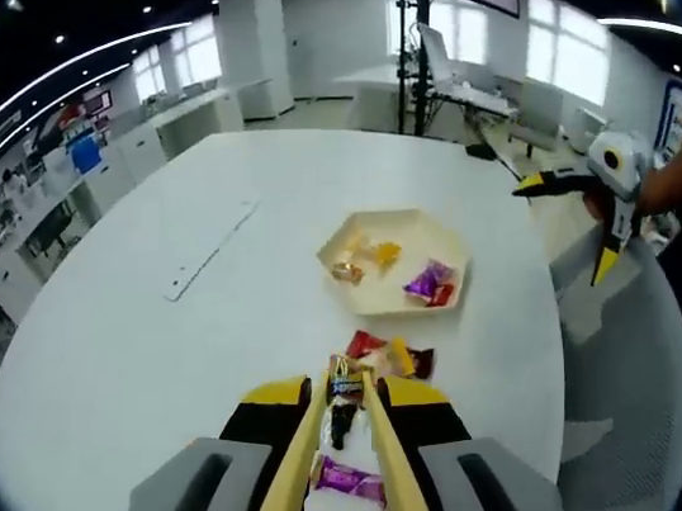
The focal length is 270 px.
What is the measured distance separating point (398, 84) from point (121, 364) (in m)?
2.24

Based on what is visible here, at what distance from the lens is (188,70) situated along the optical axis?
3.69m

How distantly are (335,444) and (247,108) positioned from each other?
464.4 centimetres

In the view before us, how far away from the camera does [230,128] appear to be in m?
2.65

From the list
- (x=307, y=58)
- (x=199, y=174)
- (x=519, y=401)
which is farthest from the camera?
(x=307, y=58)

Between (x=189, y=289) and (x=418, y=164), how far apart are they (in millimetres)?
583

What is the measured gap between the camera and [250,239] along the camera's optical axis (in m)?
0.46

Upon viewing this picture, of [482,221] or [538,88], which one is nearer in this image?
[482,221]

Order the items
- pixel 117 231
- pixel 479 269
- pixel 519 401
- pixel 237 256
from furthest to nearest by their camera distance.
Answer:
pixel 117 231 → pixel 237 256 → pixel 479 269 → pixel 519 401

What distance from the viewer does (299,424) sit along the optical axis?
0.234ft

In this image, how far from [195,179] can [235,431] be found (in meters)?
0.79

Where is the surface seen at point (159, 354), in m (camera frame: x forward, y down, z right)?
(0.300, 0.140, -0.261)

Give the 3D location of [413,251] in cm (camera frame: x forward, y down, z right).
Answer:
(40.4, -0.6, 11.3)

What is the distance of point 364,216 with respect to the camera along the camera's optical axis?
437 millimetres

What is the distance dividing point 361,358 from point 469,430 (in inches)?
5.79

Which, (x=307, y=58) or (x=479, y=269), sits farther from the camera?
(x=307, y=58)

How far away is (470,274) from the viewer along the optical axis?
1.208 feet

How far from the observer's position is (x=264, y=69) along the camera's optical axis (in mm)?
3244

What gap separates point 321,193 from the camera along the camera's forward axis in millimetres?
551

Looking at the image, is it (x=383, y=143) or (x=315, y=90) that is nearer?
(x=383, y=143)

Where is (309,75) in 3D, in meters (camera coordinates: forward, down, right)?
(4.020, -3.244, -0.556)

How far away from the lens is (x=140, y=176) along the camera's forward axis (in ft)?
5.70

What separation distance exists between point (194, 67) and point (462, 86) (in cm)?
523.4
